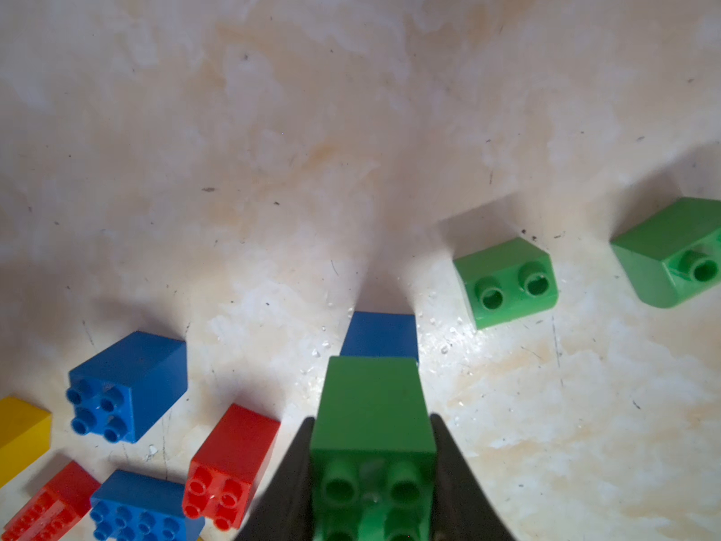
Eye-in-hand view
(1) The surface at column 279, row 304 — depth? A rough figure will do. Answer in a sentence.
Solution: It's roughly 16 cm from the lens.
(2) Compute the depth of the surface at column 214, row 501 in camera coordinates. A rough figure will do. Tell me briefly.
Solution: Depth: 15 cm.
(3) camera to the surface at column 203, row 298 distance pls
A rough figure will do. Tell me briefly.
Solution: Depth: 17 cm.
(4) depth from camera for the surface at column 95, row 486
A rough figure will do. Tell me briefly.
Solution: Depth: 22 cm.
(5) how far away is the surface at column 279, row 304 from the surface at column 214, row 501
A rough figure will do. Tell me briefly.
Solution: Close to 10 cm.
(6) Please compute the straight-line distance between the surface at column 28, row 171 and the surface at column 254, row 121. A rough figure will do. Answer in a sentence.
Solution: It's about 13 cm.
